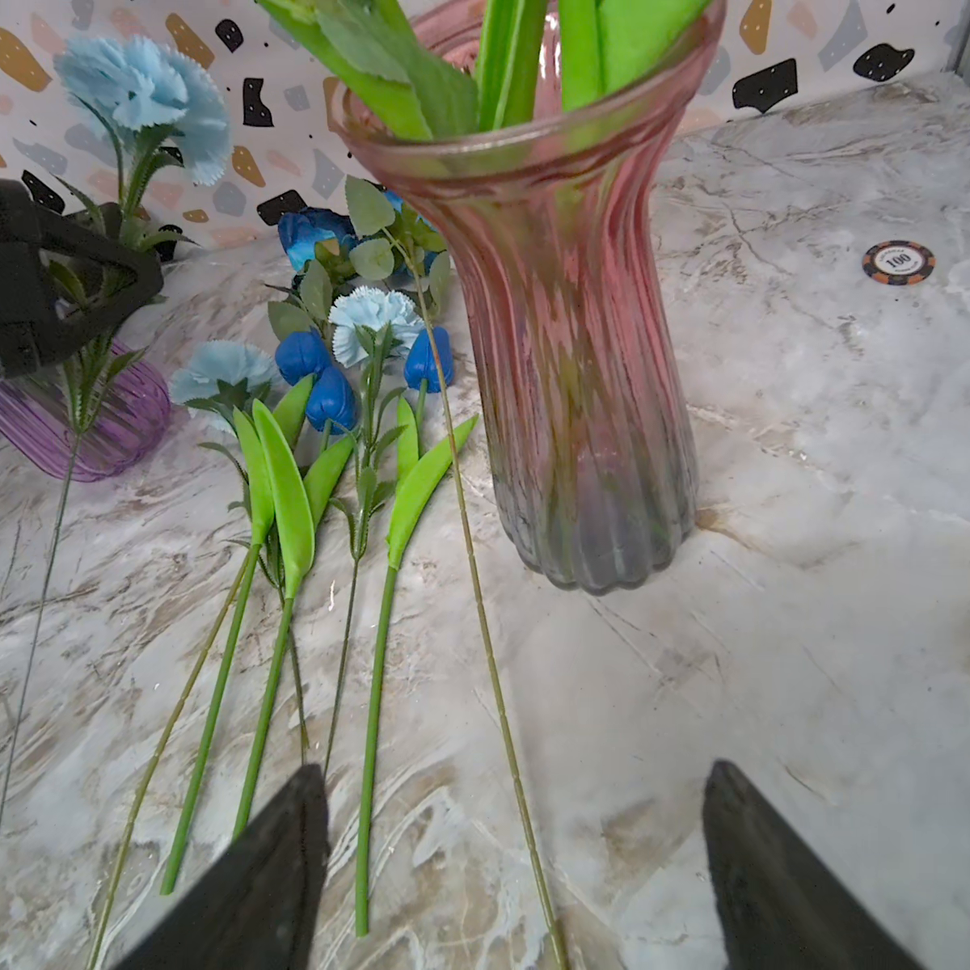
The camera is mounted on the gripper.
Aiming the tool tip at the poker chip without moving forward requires 24 cm right and 5 cm up.
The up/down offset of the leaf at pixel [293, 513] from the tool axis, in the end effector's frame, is 8 cm down.
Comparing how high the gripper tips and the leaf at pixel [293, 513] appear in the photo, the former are lower.
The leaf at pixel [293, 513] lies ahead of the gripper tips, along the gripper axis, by 22 cm.
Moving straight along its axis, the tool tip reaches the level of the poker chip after 31 cm.
